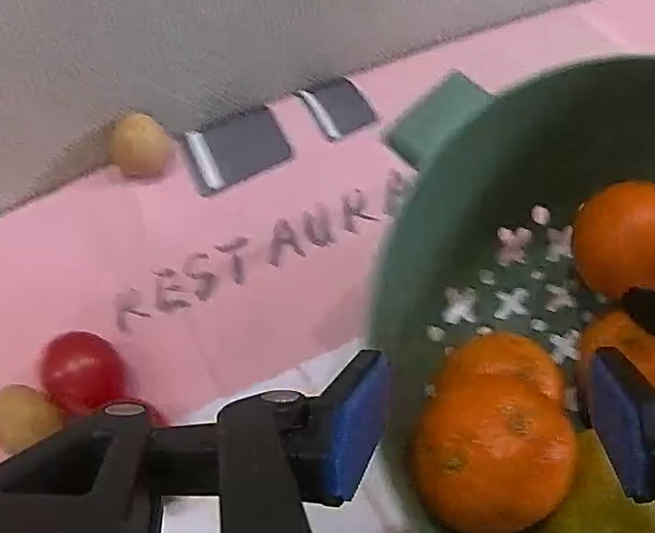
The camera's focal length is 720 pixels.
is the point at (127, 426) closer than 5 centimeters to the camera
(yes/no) no
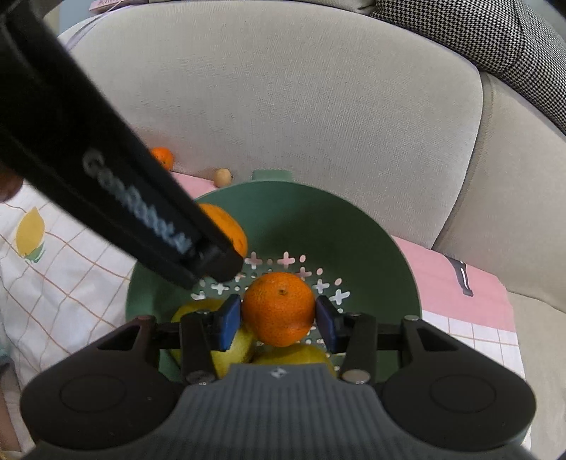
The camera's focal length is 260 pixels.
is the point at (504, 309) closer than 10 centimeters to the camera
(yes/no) no
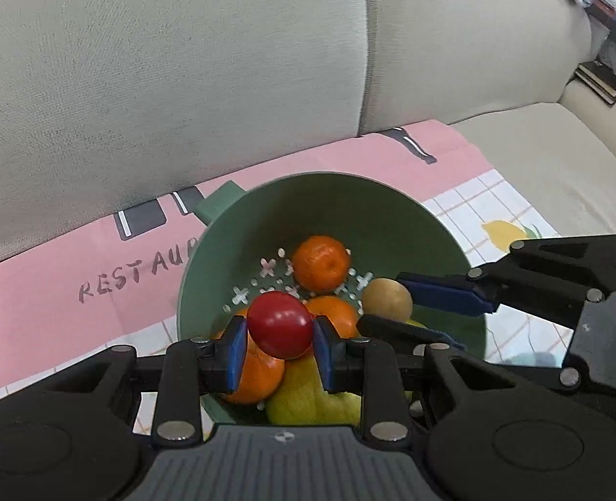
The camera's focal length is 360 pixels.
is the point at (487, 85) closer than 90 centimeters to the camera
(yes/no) yes
